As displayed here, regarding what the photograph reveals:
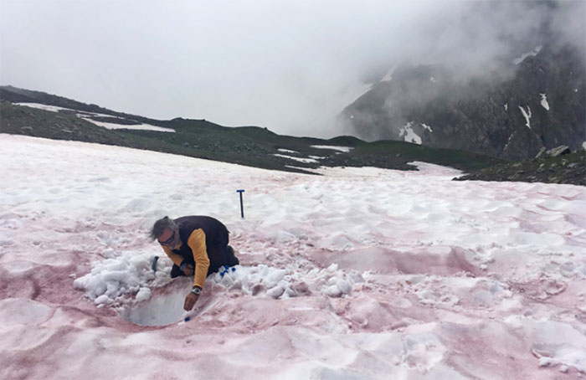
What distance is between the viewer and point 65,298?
4480 millimetres

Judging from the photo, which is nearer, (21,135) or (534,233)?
(534,233)

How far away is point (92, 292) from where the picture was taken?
4660 mm

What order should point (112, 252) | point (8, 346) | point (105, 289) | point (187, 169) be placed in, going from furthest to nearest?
point (187, 169) → point (112, 252) → point (105, 289) → point (8, 346)

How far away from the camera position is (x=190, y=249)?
16.0 feet

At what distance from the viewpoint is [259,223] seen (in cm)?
843

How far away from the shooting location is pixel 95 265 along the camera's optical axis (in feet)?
17.6

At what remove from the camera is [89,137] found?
89.5 feet

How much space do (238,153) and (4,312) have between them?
3704cm

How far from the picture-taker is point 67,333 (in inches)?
136

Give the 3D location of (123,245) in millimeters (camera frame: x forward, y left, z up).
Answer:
(6695, 3150, -1034)

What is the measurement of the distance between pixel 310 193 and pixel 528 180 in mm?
11352

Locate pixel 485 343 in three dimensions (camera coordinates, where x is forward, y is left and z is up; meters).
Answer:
(3.61, -1.93, -1.54)

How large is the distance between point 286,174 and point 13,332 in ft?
53.3

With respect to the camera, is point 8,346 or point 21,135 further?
point 21,135

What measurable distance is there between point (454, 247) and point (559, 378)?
3.37 metres

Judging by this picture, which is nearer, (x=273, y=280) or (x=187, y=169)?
(x=273, y=280)

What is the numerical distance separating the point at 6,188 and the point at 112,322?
7480 mm

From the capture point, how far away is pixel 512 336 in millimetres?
3695

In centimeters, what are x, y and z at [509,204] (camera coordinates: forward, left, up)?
(937, -563, -38)

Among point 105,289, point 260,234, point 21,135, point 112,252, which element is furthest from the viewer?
point 21,135

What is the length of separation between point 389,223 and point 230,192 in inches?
210

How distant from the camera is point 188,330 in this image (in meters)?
3.74
